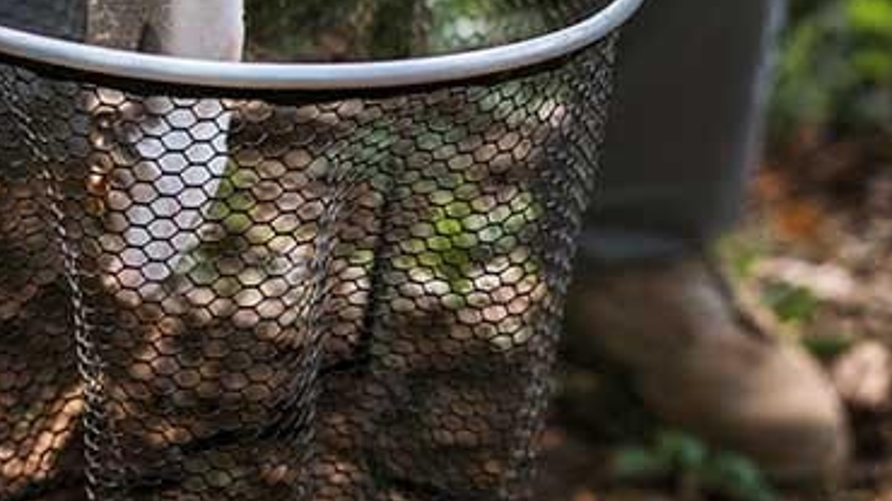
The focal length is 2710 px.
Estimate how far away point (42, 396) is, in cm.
144.7
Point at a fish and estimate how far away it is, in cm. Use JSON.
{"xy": [162, 6], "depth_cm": 134.3}
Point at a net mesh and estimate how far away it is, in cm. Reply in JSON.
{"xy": [244, 222], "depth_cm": 146.4}
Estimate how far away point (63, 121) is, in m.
1.314
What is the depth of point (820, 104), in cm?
227.8
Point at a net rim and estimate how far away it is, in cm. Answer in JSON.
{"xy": [247, 73], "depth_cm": 120.8}
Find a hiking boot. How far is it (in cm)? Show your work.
Location: (709, 367)
Endpoints: (577, 280), (847, 458)
Size in pixels = sqrt((847 - 577)^2 + (458 - 280)^2) = 323 px
True size: about 22.3 cm
Depth = focal length * true size / size in pixels = 2710 * 22.3 / 323 = 187.1 cm
